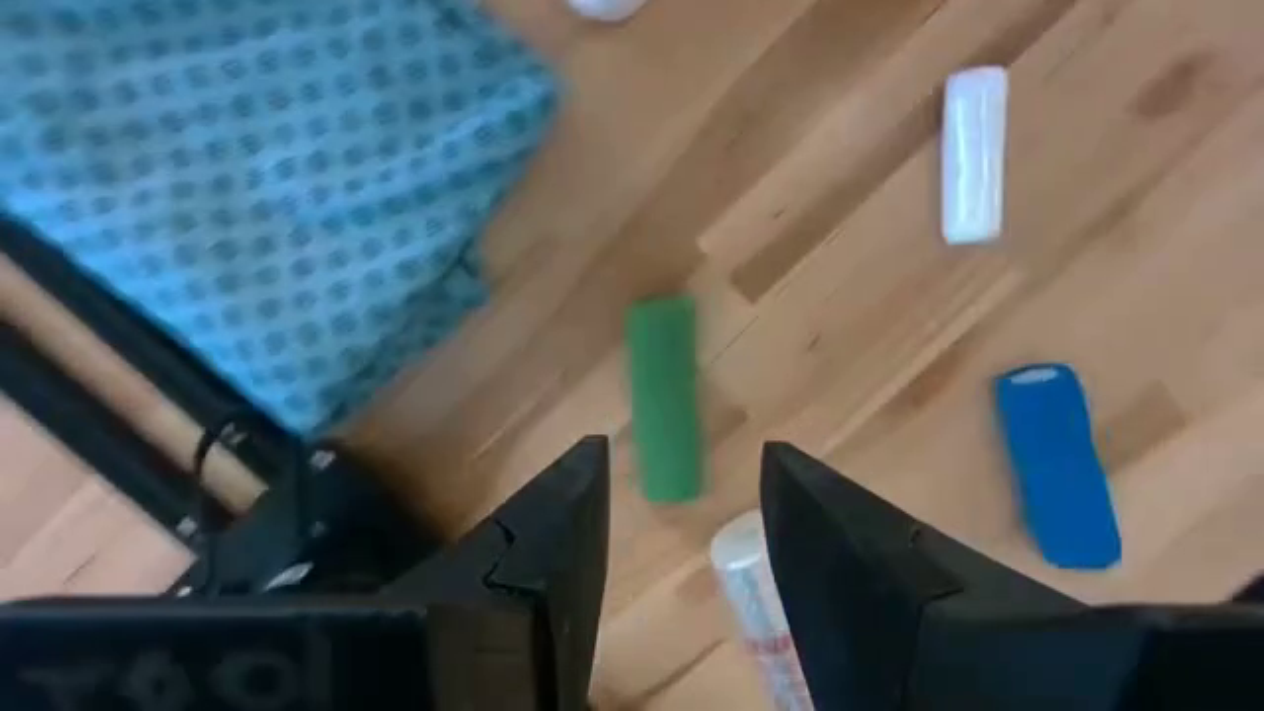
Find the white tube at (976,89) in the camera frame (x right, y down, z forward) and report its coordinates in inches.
(6.3, -5.0, 11.7)

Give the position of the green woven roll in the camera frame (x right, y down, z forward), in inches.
(0.5, -0.8, 12.1)

